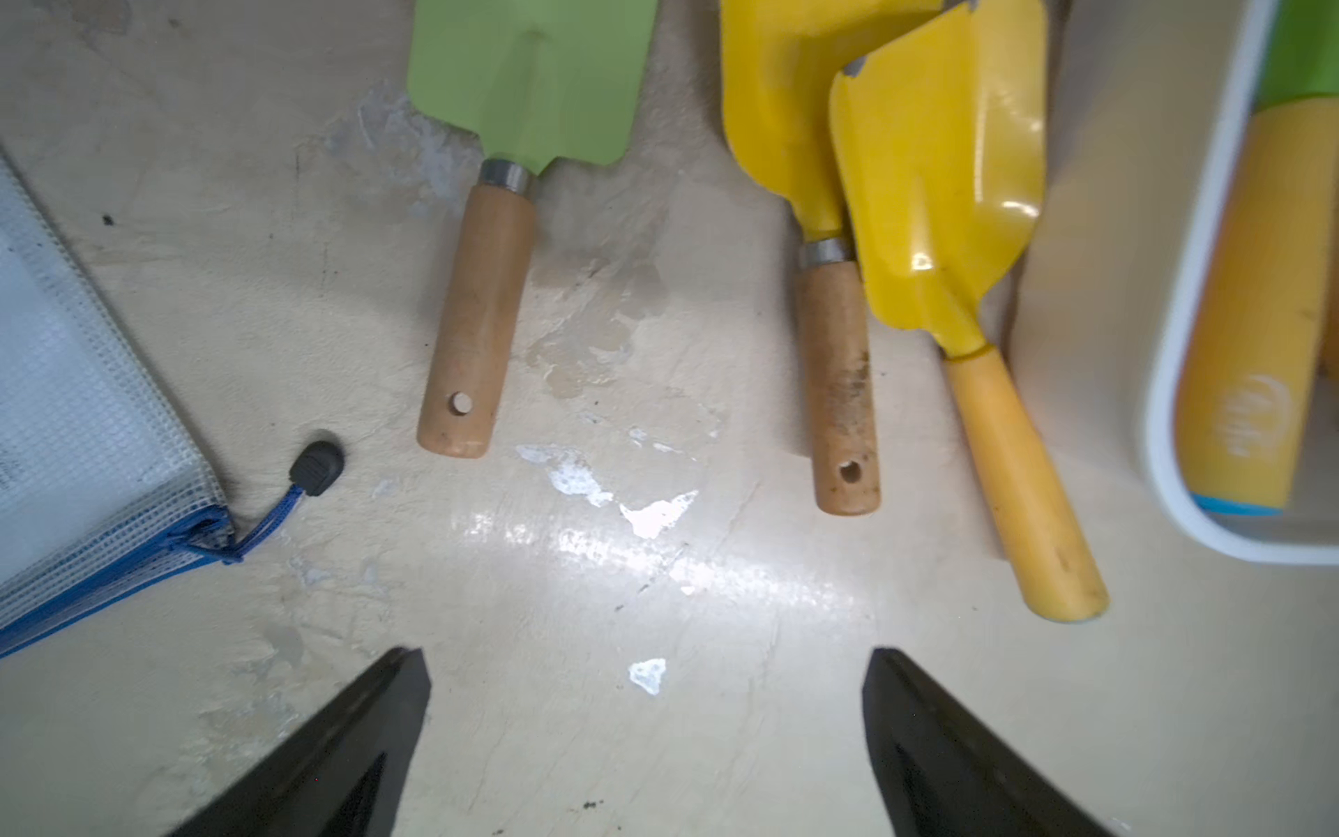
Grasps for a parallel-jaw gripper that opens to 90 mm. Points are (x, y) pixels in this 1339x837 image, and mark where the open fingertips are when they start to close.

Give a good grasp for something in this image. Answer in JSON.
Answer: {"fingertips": [[272, 437], [354, 508]]}

